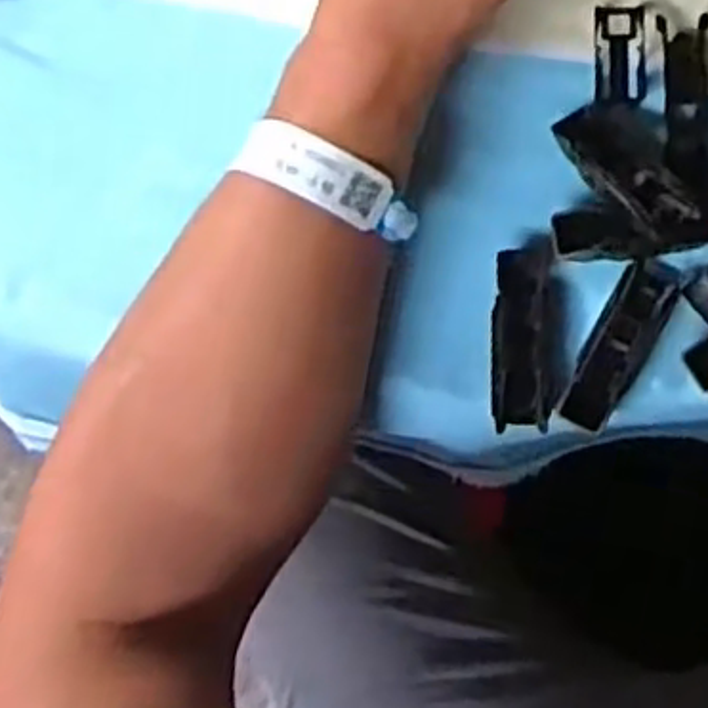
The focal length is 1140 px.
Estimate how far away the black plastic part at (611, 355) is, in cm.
42.1
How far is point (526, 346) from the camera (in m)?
0.42
